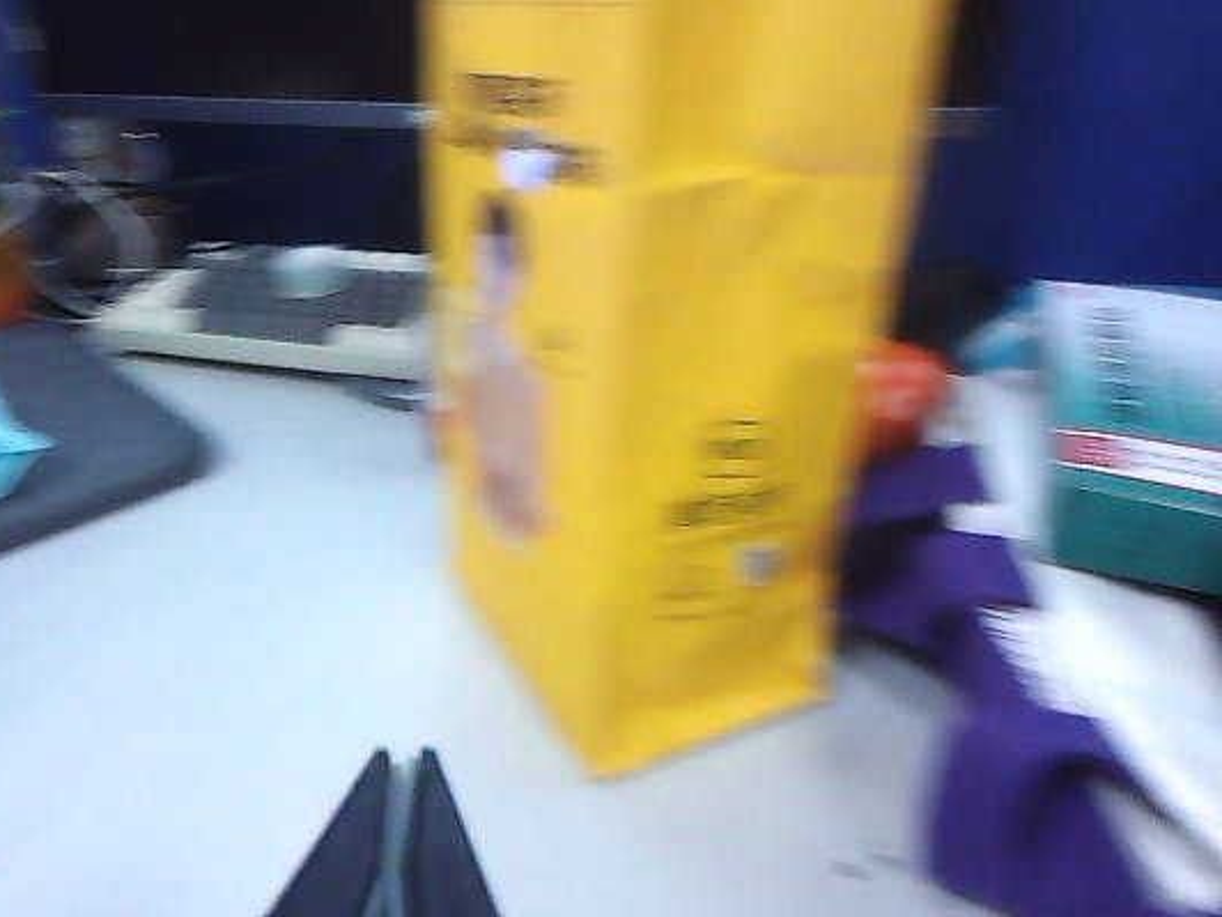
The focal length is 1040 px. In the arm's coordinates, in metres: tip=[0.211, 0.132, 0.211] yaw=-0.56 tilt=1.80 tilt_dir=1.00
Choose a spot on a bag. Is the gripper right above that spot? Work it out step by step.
Bag: at (678, 83)
Spot straight below the gripper: below the picture
Gap right in the picture ≈ 0.056 m
Gap up in the picture ≈ 0.218 m
Picture right, in the arm's axes = (cos(yaw), sin(yaw)) = (cos(-0.56), sin(-0.56)) = (0.847, -0.531)
Picture up, in the arm's axes = (-sin(yaw), cos(yaw)) = (0.531, 0.847)
Move = gap right × picture right + gap up × picture up = 0.056 × (0.847, -0.531) + 0.218 × (0.531, 0.847) = (0.163, 0.155) m
New position = tip + move = (0.211, 0.132) + (0.163, 0.155) = (0.374, 0.287) m
Distance to move = √(0.163² + 0.155²) = 0.225 m
Lined up (within 0.02 m)? 0.225 ≥ 0.02, so no
